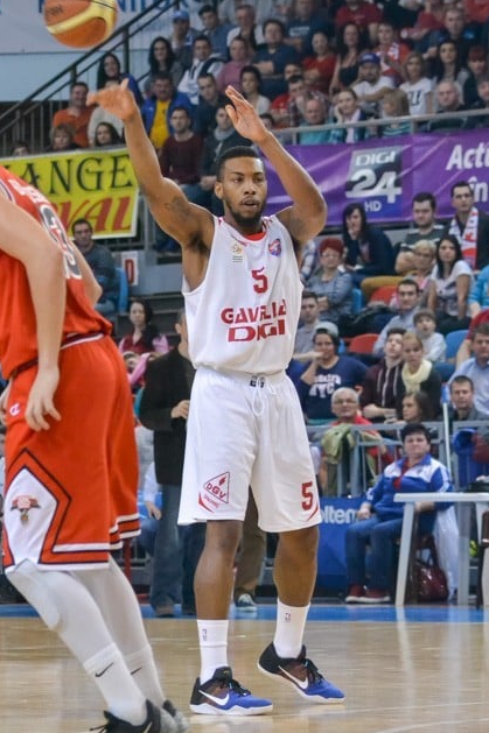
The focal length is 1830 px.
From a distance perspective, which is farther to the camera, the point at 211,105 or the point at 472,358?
the point at 211,105

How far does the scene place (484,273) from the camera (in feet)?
58.8

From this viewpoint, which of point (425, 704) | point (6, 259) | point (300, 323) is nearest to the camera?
point (6, 259)

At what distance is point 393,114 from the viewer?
20750 mm

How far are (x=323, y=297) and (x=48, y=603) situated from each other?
14.0 m

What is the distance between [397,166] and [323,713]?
1339 centimetres

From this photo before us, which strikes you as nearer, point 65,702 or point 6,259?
point 6,259

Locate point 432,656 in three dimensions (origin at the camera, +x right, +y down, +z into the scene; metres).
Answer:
(0.98, 1.52, 9.58)

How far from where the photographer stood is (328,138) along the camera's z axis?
21027 millimetres

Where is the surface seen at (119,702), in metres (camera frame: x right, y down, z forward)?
(-0.35, 0.95, 5.15)

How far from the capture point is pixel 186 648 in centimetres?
1052

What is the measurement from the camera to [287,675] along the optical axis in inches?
296

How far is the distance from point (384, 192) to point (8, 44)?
8.81 m

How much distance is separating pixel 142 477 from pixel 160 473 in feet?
8.94

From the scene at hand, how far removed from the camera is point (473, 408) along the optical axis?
53.6 ft

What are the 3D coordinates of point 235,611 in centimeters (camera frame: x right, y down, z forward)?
(-7, 195, 1455)

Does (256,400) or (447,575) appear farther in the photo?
(447,575)

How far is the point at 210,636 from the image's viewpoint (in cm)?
726

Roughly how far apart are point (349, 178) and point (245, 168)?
12.9 meters

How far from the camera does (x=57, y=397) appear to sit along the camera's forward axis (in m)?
5.22

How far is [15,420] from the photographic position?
5.28 m

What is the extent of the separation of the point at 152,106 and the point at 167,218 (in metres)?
16.1

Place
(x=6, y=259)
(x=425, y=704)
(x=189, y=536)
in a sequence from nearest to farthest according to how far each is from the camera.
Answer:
(x=6, y=259) < (x=425, y=704) < (x=189, y=536)
